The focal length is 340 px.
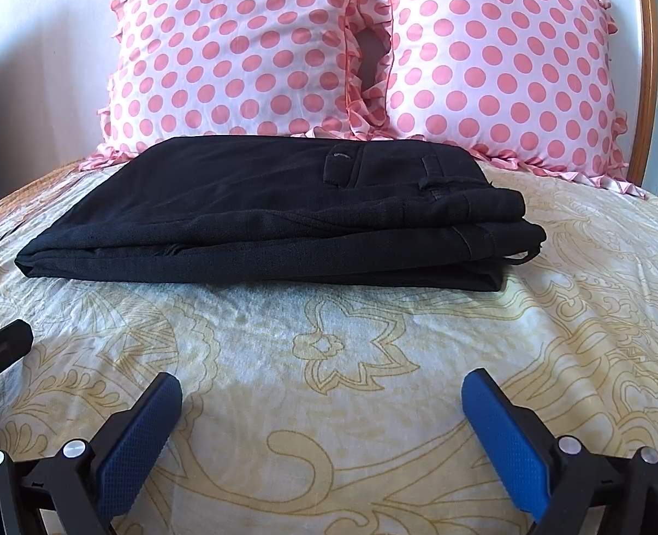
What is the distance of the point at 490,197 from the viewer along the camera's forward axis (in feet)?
0.492

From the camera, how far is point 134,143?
44.6 cm

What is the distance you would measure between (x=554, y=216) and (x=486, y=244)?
0.548 ft

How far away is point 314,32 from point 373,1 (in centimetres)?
12.5

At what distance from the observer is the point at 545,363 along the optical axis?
0.361 ft

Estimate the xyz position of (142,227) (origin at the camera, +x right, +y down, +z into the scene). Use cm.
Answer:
(-9.5, -2.1, 15.2)

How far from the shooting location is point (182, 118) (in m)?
0.421

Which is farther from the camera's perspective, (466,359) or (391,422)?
(466,359)

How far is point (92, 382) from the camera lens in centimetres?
10.3

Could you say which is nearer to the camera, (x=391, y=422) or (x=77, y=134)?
(x=391, y=422)

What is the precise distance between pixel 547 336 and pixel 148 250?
188 millimetres

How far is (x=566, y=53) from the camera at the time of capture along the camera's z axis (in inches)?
12.06

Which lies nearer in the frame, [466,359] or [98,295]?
[466,359]

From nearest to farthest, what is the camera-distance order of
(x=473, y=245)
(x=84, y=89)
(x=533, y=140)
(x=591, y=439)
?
(x=591, y=439) < (x=473, y=245) < (x=533, y=140) < (x=84, y=89)

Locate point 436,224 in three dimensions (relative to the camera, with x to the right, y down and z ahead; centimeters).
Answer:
(4.8, -2.0, 14.6)

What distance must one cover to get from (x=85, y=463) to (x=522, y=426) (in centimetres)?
10.8

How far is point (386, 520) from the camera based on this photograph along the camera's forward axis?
69mm

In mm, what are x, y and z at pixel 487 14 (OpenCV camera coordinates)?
(208, -333, 311)

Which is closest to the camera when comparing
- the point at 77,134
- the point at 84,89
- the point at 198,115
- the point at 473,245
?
the point at 473,245

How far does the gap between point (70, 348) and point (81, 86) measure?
2.404ft

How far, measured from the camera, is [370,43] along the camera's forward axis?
0.451m

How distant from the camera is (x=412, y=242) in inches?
5.61

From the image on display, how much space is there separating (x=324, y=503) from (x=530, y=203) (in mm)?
296
